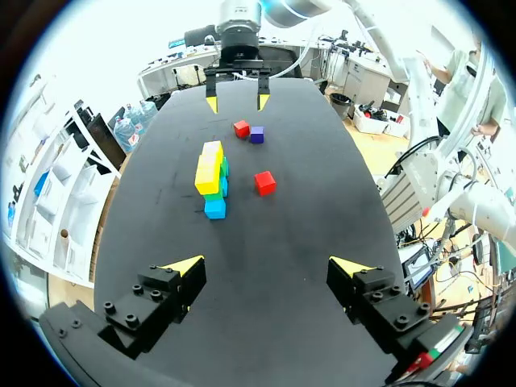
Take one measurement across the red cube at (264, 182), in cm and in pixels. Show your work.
Real size ~ 4.2 cm
Endpoints: (261, 172), (268, 194)
Apparent size = sqrt((268 - 261)**2 + (194 - 172)**2) = 23 px
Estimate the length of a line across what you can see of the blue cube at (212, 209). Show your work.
Real size ~ 3.7 cm
Endpoints: (204, 210), (225, 208)
Apparent size = sqrt((225 - 204)**2 + (210 - 208)**2) = 21 px
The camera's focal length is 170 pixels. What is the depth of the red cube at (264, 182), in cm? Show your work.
Distance from the camera = focal length * real size / apparent size = 170 * 4.2 / 23 = 31.0 cm
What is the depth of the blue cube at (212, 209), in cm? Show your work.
Distance from the camera = focal length * real size / apparent size = 170 * 3.7 / 21 = 30.0 cm
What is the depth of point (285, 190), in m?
0.331
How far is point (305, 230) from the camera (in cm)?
28.8
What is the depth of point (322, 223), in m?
0.292
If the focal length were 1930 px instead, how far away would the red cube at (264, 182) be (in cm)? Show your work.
Distance from the camera = focal length * real size / apparent size = 1930 * 4.2 / 23 = 352.4 cm
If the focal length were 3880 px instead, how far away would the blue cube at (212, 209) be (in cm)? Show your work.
Distance from the camera = focal length * real size / apparent size = 3880 * 3.7 / 21 = 683.6 cm
